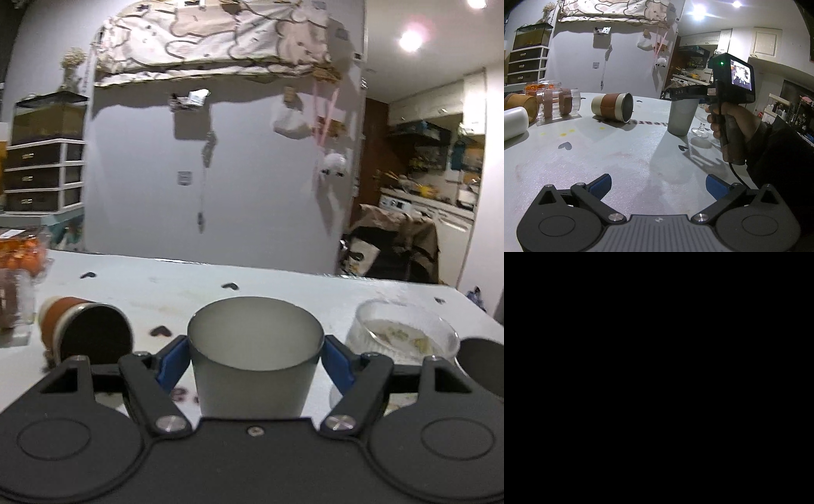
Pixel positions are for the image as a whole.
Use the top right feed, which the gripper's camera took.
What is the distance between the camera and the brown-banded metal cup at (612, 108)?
The distance from the camera to the brown-banded metal cup at (612, 108) comes out to 34.3 centimeters.
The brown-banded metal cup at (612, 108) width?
The brown-banded metal cup at (612, 108) has a width of 7.1 centimeters.
